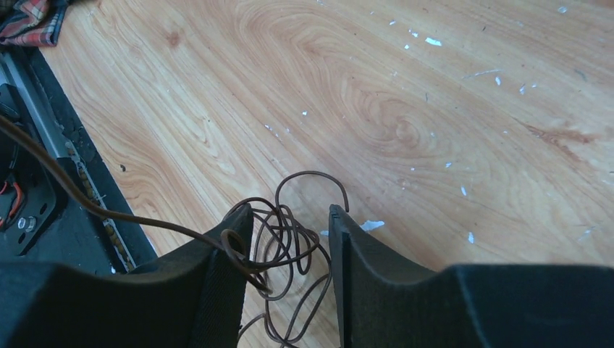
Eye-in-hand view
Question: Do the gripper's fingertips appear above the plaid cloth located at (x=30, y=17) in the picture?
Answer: no

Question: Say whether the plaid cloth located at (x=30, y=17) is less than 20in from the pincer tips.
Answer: yes

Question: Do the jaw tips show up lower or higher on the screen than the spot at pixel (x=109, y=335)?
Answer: higher

